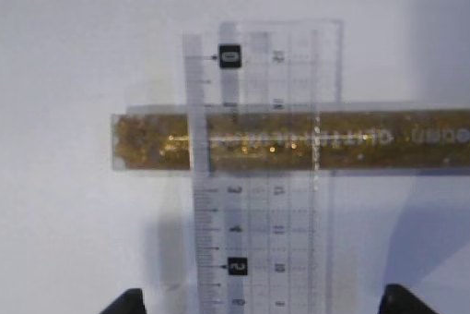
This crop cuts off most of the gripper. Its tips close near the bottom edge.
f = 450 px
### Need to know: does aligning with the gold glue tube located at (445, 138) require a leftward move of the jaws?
no

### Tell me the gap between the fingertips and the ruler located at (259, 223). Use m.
0.022

